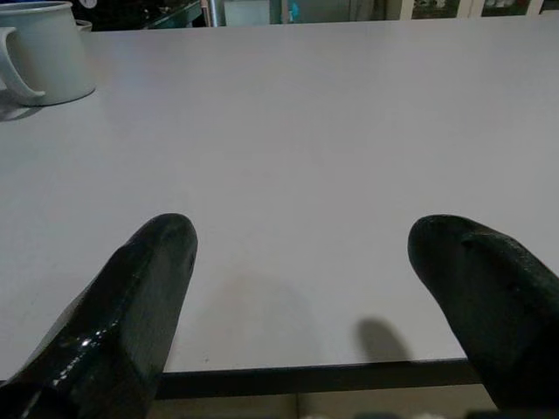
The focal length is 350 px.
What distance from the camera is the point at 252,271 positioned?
0.15 m

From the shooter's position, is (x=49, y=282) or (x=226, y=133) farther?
(x=226, y=133)

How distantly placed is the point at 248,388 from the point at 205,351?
20 millimetres

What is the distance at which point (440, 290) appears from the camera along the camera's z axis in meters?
0.09

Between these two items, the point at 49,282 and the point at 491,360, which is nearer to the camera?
the point at 491,360

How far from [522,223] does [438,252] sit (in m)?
0.12

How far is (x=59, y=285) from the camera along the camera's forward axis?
151 millimetres

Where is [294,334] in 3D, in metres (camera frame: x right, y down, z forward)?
(0.006, 0.048, 0.129)

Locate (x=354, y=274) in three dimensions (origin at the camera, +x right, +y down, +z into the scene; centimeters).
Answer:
(3.2, 3.0, 15.1)

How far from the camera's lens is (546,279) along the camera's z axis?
65 mm

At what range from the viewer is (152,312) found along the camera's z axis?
0.07 metres

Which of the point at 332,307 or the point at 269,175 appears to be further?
the point at 269,175

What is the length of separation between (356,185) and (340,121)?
0.10 metres

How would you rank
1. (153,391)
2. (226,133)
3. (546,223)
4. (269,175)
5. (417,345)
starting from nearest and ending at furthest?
1. (153,391)
2. (417,345)
3. (546,223)
4. (269,175)
5. (226,133)

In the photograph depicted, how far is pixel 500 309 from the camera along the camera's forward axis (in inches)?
2.73

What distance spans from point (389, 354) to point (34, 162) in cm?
25.5

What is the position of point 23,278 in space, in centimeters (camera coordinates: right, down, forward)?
(-11.2, 3.3, 15.5)

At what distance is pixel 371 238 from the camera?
169mm

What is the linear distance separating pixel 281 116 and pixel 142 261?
248 mm

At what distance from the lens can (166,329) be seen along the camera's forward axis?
80 millimetres

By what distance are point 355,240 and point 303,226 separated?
0.088ft

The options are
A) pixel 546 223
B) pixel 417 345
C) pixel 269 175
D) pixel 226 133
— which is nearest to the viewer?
pixel 417 345

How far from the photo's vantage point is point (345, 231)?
0.17 meters
